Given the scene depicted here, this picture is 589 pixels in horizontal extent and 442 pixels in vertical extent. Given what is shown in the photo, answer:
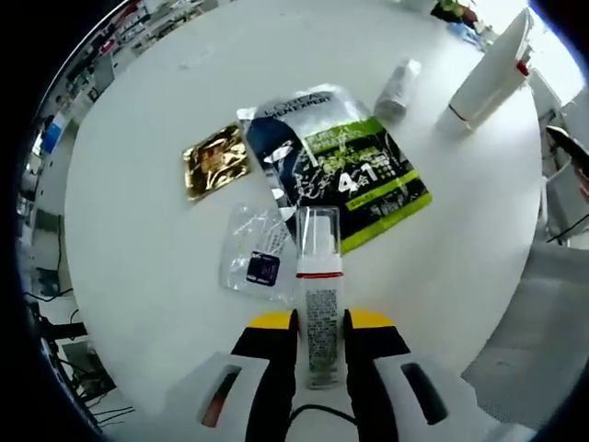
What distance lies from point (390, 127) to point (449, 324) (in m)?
0.193

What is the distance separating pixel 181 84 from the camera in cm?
18.1

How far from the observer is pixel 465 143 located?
0.532ft

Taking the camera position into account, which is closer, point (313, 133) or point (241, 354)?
point (241, 354)

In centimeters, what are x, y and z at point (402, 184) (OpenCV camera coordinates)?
(7.4, -3.4, 14.8)

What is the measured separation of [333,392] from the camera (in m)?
0.117

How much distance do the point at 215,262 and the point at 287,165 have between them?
0.314ft

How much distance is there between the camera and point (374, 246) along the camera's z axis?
141 mm

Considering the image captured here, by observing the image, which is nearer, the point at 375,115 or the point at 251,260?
the point at 251,260

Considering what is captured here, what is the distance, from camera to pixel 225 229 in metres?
0.142

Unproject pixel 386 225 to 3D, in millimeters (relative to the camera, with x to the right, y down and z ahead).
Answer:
(55, -1, 142)

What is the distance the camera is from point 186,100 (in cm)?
17.2

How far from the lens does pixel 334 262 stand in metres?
0.108

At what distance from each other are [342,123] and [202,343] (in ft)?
0.749

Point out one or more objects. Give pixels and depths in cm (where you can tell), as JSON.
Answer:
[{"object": "slim clear-capped tube", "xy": [317, 304]}, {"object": "glossy sachet", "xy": [342, 175], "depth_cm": 14.8}]

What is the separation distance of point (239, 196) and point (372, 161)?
11.2cm

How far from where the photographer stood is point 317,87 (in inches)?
6.68

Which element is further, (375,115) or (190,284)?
(375,115)
